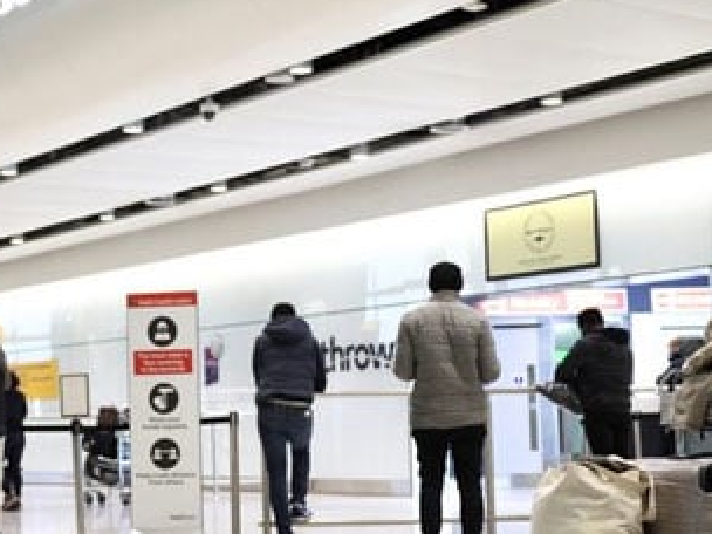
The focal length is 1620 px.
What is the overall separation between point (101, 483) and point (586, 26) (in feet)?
31.3

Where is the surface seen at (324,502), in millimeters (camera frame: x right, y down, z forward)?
(-352, 2552, 17794)

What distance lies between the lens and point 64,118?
10681 millimetres

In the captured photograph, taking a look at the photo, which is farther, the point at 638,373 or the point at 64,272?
the point at 64,272

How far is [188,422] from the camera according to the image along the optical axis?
1097cm

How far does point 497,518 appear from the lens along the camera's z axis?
1156 cm

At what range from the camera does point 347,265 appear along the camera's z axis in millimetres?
20544

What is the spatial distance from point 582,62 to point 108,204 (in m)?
8.93

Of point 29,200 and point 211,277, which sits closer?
point 29,200

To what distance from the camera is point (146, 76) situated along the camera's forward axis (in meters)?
9.54

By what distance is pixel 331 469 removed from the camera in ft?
67.6

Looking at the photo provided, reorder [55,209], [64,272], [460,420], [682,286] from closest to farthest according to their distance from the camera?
[460,420] → [682,286] → [55,209] → [64,272]

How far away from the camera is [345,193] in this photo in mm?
19462

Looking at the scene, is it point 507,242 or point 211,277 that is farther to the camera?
point 211,277

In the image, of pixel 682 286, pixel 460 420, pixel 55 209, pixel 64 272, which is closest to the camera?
pixel 460 420

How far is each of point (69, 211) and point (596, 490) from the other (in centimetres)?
1688

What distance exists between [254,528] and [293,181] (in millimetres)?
6670

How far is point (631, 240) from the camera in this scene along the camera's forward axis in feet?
54.5

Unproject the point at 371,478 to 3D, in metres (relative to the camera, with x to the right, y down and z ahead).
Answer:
(0.17, 2.59, 20.13)

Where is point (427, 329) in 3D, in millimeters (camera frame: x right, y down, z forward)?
(373, 327, 8689)

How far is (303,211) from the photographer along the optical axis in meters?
20.2

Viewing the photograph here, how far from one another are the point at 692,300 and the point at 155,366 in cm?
706

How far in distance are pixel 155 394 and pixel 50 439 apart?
17.0 m
